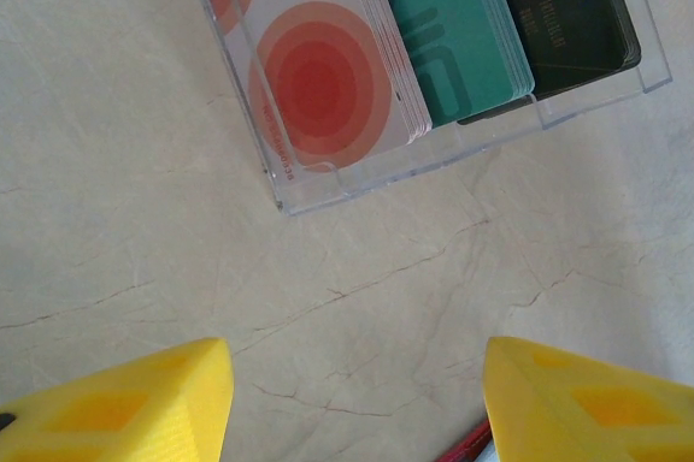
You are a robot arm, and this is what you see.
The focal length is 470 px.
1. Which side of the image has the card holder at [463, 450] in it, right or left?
Right
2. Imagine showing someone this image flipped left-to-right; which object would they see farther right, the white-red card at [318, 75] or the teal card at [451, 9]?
The white-red card
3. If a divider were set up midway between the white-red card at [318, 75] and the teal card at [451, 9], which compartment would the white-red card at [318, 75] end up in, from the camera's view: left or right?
Left
